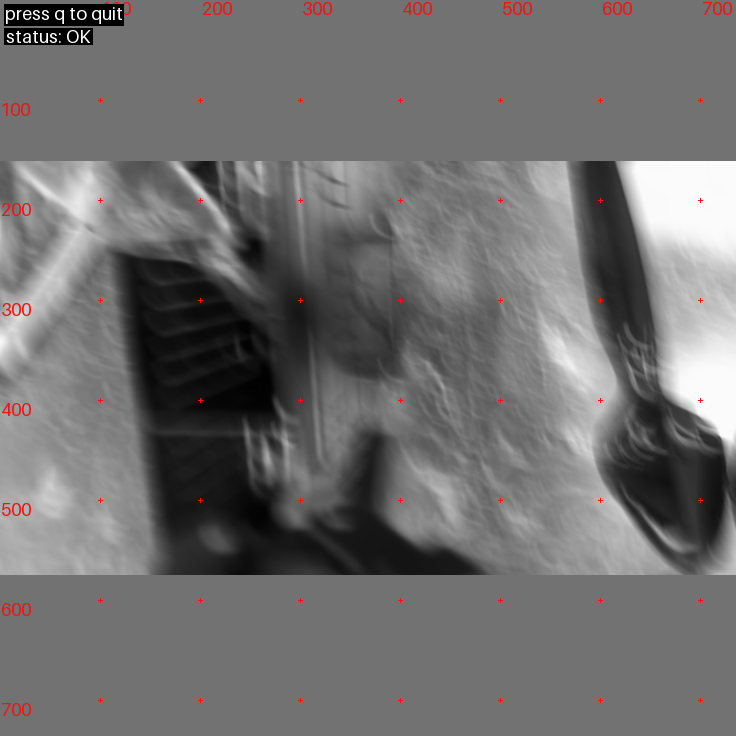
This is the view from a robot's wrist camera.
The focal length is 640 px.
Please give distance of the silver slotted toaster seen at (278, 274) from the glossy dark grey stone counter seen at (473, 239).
Straight line: 0.134 m.
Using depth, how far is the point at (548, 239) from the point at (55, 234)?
It's about 0.261 m.
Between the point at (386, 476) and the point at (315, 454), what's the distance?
My estimate is 0.110 m.
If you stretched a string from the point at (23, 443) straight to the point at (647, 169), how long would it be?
About 0.376 m.
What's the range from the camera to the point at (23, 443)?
Looks like 0.401 m.
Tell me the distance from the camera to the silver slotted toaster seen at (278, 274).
About 0.220 m.
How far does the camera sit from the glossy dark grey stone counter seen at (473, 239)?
Depth: 0.321 m.
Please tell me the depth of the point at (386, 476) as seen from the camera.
It's about 0.134 m away.
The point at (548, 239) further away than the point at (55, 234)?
no
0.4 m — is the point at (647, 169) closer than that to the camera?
yes
